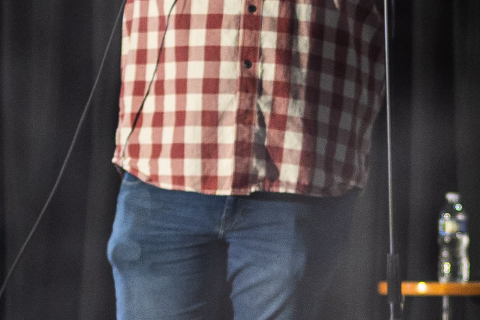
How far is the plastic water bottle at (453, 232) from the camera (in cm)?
719.4
